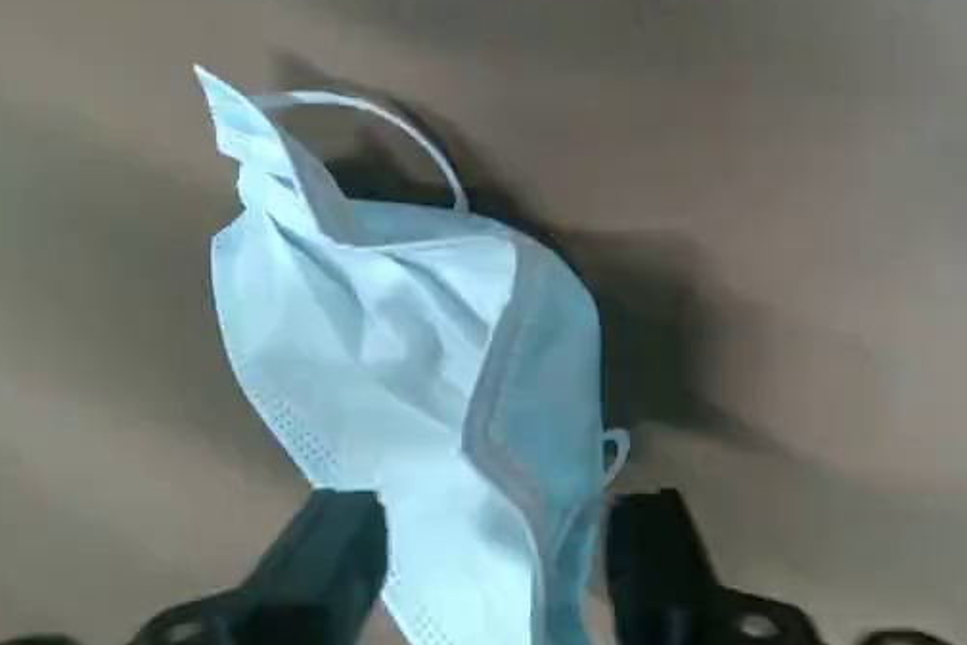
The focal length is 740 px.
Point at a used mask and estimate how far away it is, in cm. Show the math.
Pixel: (412, 345)
Opposite edges: (255, 98), (582, 595)
Size in the image = √((582 − 255)² + (595 − 98)²) = 595 px
Actual size ≈ 14.1 cm
Depth = focal length × actual size ÷ size in the image = 740 × 14.1 ÷ 595 = 17.5 cm
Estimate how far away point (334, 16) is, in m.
0.170
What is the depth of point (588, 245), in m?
0.173
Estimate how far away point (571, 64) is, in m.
0.155
